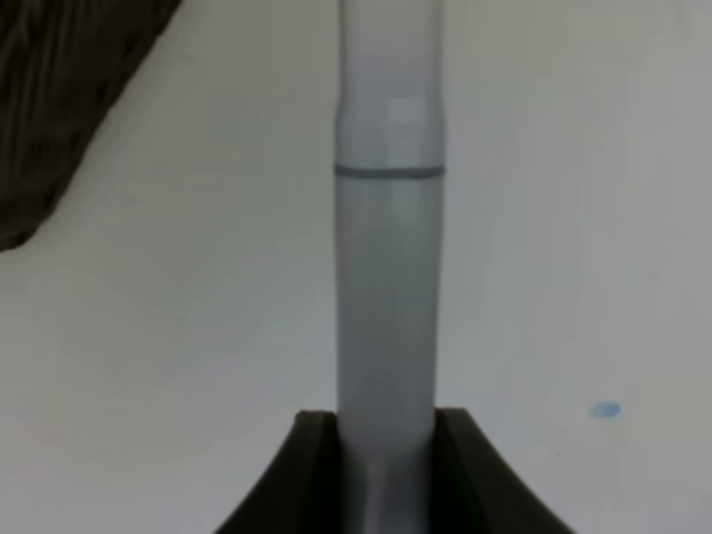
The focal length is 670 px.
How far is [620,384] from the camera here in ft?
0.881

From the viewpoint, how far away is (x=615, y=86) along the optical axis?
0.247 metres

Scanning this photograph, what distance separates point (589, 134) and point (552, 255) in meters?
0.047

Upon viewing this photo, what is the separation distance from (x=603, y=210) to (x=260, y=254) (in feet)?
0.437

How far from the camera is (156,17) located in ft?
0.785

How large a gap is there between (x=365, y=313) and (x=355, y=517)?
35mm

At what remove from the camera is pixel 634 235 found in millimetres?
257

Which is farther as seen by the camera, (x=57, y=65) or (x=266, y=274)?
(x=266, y=274)

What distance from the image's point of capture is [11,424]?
29.3 centimetres

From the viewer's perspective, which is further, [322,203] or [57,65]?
[322,203]

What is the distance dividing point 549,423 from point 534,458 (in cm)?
1.6

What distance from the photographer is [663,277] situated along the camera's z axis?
0.852 ft

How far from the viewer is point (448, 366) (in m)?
0.273

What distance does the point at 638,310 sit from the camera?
263mm

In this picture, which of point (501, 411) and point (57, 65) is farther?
point (501, 411)

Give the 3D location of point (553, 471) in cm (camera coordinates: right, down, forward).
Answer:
(7.8, 8.2, 27.7)

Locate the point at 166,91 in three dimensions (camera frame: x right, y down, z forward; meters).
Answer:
(-0.075, -0.068, 0.259)
